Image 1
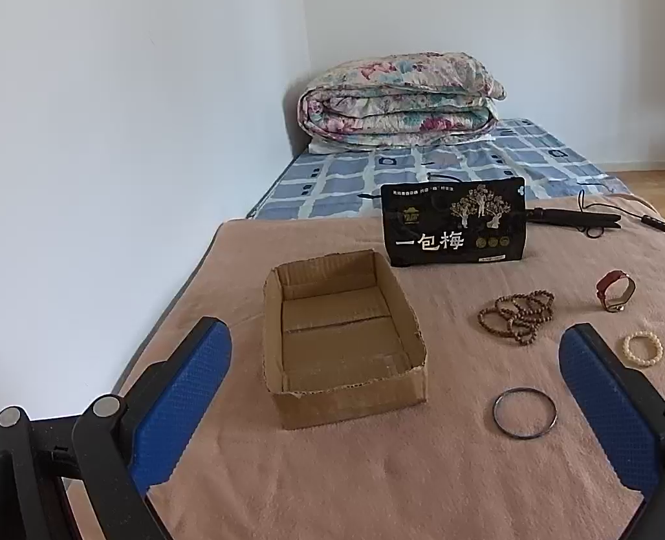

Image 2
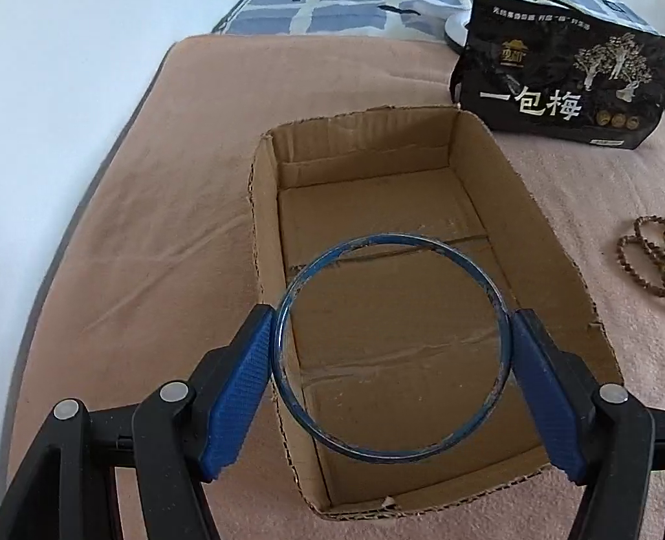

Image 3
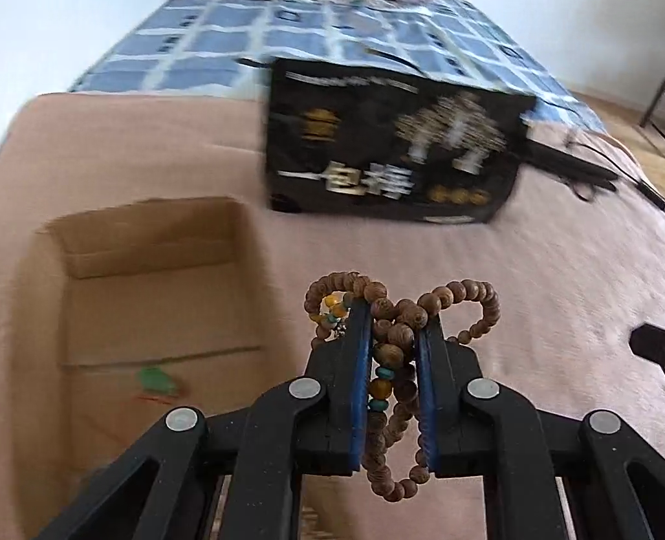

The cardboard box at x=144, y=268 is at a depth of 11.6 inches.
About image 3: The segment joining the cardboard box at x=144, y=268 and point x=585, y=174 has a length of 21.1 inches.
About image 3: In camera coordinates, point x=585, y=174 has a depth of 18.0 inches.
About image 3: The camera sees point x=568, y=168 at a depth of 18.0 inches.
